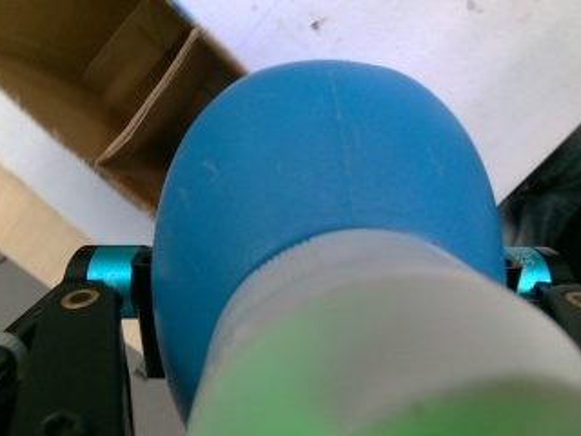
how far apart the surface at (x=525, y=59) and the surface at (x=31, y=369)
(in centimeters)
45.0cm
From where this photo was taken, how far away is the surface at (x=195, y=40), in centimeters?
20.3cm
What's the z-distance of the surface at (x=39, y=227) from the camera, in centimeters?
39.3cm
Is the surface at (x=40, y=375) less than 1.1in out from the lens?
No
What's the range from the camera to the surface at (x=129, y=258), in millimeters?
103mm
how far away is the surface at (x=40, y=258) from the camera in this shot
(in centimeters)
40.0cm
